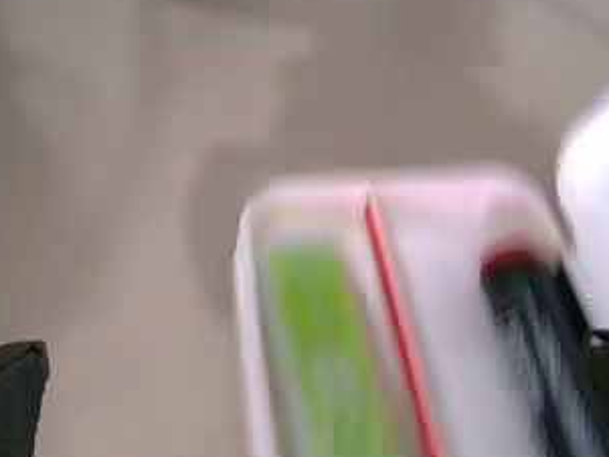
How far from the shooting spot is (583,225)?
0.223 meters

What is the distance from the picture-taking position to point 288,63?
290mm

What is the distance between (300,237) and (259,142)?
55mm

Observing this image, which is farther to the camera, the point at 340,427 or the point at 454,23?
the point at 454,23

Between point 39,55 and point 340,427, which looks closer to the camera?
point 340,427

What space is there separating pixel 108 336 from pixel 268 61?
125 millimetres

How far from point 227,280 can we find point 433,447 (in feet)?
0.252

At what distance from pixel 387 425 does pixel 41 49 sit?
0.191m

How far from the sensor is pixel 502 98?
28.2cm

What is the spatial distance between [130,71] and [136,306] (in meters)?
0.102

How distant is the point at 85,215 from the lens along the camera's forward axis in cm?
23.8

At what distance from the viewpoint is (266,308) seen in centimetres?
20.3

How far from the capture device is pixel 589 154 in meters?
0.226

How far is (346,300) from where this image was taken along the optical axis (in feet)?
0.666

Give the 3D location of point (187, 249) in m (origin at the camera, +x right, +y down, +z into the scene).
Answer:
(-0.034, 0.006, 0.232)

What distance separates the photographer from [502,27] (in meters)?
0.311

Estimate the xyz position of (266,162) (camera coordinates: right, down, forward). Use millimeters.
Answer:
(-12, -21, 257)

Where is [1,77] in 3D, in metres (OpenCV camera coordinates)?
(-0.106, -0.053, 0.278)

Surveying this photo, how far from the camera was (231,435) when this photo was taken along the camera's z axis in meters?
0.196

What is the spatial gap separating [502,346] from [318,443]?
0.059m

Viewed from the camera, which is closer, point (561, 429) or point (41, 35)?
point (561, 429)
